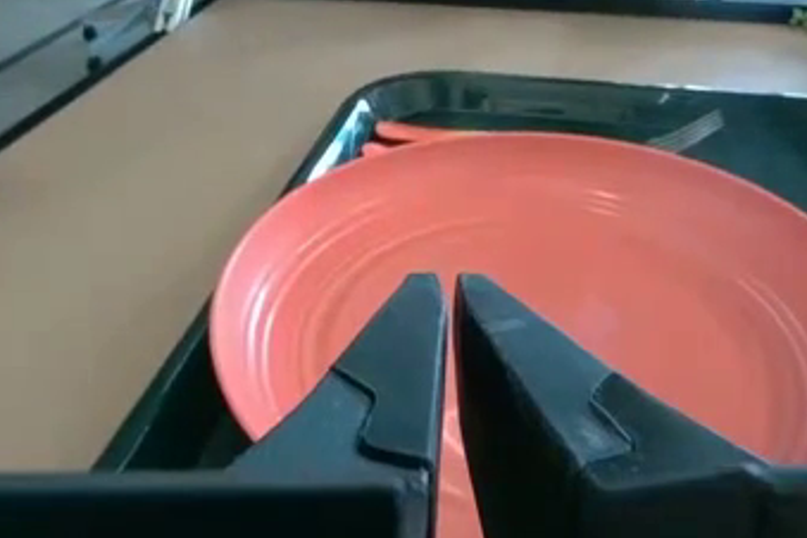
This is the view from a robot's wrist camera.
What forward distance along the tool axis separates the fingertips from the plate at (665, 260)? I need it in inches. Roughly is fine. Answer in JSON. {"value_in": 9}
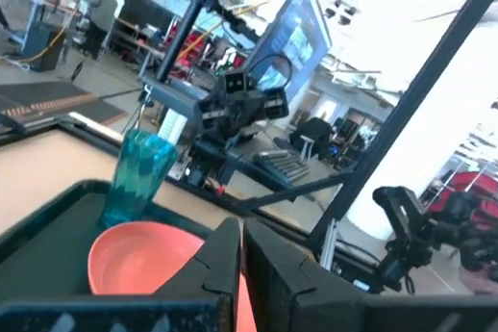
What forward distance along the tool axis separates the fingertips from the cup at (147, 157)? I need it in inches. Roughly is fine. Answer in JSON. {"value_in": 15}
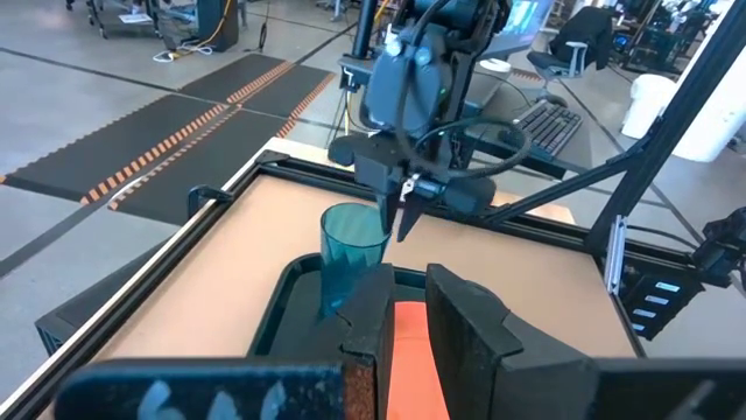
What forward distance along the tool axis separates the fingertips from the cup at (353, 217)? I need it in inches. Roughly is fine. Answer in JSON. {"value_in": 15}
